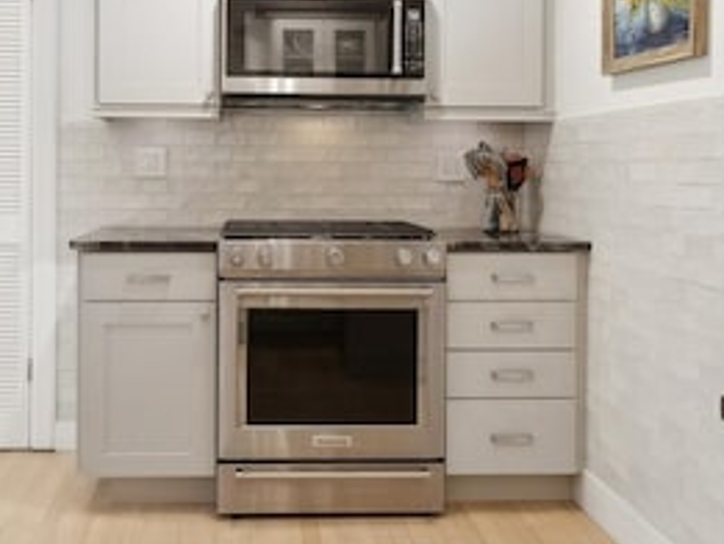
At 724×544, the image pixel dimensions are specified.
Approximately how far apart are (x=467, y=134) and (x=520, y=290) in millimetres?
814

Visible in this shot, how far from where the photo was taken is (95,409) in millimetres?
3162

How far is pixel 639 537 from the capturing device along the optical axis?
2973mm

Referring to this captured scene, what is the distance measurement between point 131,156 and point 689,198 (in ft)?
7.19

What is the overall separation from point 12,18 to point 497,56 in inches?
78.4

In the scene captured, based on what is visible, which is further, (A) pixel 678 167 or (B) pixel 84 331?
(B) pixel 84 331

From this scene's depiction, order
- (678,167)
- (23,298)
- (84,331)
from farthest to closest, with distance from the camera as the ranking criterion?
1. (23,298)
2. (84,331)
3. (678,167)

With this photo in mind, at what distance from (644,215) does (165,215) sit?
6.24ft

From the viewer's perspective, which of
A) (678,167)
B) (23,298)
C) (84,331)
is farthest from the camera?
(23,298)

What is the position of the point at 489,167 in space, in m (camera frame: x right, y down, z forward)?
(0.50, -0.42, 3.67)

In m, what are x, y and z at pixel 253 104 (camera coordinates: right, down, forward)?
(-0.42, -0.65, 3.45)

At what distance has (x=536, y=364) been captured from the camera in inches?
132

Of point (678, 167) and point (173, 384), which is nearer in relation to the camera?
point (678, 167)

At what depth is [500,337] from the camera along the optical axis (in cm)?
333

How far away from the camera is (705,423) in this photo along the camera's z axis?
2.54m

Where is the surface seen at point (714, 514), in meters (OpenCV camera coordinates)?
(0.89, 0.60, 2.53)

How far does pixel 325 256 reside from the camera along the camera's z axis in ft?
10.4

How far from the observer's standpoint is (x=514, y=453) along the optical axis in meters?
3.37

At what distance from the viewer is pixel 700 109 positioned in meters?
2.45

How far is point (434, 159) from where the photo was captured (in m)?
3.81

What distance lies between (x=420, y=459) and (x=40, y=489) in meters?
1.40

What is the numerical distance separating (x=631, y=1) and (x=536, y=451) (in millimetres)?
1573
